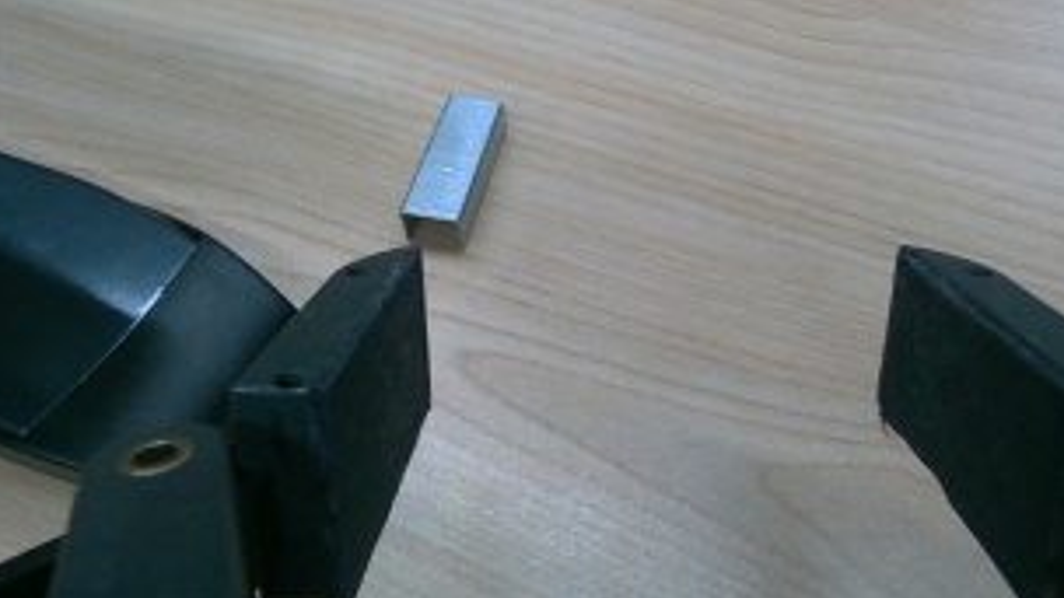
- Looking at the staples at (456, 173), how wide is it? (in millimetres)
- 15 millimetres.
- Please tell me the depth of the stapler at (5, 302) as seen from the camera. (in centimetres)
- 14 centimetres.
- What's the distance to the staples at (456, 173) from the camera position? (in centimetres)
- 16 centimetres.
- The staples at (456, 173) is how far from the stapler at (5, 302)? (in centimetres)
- 8 centimetres.
